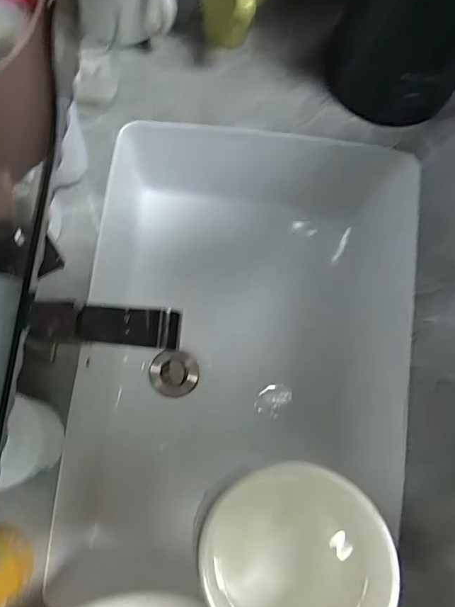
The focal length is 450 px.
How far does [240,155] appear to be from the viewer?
0.533 metres

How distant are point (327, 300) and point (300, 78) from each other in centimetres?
25.0

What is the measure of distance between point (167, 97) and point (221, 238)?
0.164 meters

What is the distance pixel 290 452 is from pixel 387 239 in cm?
27.4

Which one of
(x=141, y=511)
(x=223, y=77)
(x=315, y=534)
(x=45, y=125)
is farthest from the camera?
(x=223, y=77)

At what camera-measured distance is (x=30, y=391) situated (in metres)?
0.402

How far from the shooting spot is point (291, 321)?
1.954 ft

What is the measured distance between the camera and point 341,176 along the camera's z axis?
1.809 ft

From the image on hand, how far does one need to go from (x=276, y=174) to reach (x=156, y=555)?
1.475ft

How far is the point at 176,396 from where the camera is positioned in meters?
0.546

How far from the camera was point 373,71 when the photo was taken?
1.901 feet

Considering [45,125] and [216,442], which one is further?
[216,442]

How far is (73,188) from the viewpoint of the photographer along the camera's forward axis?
484 mm

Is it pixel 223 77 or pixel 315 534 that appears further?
pixel 223 77

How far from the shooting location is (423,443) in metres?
0.471

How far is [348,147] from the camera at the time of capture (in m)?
0.541

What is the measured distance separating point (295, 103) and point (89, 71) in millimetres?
223

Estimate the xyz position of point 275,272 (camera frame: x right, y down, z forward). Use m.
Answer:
(0.055, -0.035, 0.587)

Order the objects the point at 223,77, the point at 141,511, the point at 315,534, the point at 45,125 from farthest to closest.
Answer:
the point at 223,77 → the point at 141,511 → the point at 315,534 → the point at 45,125

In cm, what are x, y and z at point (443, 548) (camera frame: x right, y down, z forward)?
(19.5, 22.6, 42.8)

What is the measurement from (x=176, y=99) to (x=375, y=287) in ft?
1.040

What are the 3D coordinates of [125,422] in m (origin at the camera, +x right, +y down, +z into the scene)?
(-0.123, 0.143, 0.519)

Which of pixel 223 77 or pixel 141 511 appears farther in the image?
pixel 223 77
